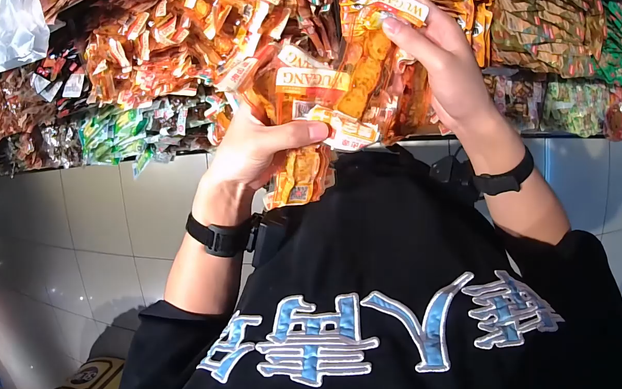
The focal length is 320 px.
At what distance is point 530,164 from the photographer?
0.27m

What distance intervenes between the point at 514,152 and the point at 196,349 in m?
0.36

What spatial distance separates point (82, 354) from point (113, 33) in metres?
2.64

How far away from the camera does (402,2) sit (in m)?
0.24

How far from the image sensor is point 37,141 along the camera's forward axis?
3.000 ft

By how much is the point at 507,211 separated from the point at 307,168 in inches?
8.78

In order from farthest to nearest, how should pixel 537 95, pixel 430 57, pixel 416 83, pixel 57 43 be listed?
pixel 537 95, pixel 57 43, pixel 416 83, pixel 430 57

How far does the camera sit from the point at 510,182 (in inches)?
10.56

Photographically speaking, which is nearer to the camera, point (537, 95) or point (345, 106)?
point (345, 106)

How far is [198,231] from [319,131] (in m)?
0.17

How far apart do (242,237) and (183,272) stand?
0.08 m

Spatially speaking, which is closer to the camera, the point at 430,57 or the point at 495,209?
the point at 430,57

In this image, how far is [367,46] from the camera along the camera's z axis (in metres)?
0.25

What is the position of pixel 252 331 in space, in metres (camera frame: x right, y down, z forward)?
(-0.043, 0.108, 0.230)

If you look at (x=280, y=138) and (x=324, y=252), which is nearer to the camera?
(x=280, y=138)

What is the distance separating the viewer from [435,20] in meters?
0.24

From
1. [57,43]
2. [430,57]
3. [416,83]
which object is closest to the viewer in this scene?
[430,57]

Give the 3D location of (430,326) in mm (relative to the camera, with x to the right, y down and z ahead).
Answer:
(83, 90, 193)

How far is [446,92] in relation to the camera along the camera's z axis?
240 mm

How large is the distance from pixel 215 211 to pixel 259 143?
9.8 cm

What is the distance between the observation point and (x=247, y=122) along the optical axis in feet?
0.86

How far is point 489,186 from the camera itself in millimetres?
292

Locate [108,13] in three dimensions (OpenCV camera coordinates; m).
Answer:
(-0.419, -0.381, 0.487)
